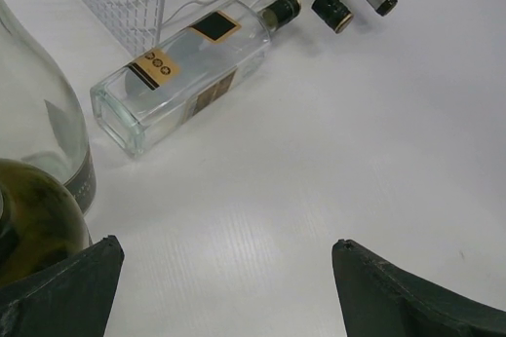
Input: Pushing the wine bottle at pixel (158, 92) over toward the dark cap at pixel (327, 5): left or right, camera view?
Output: right
Input: Suppose wrapping paper unrolled sideways across the frame reached the dark cap at pixel (327, 5) first and the wine bottle at pixel (158, 92) second. Which edge, left or right, did it start at?
Output: right
